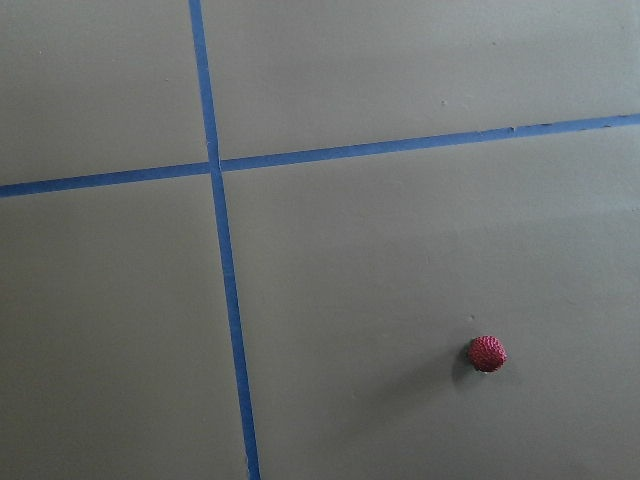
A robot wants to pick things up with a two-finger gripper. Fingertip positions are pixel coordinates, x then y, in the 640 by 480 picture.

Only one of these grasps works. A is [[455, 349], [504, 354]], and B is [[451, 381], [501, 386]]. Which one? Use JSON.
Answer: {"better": "A", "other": "misses"}

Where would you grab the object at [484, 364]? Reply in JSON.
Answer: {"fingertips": [[475, 379], [491, 326]]}

